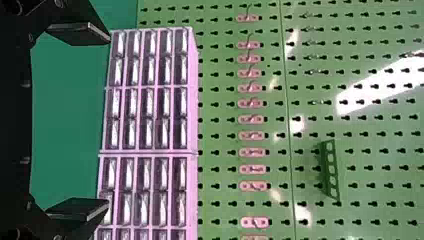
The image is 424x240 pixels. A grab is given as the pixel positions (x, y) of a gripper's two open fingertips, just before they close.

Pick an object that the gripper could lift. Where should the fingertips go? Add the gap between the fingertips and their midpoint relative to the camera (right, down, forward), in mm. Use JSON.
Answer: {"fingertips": [[322, 184], [348, 165]], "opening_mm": 89, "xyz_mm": [334, 144, 583]}

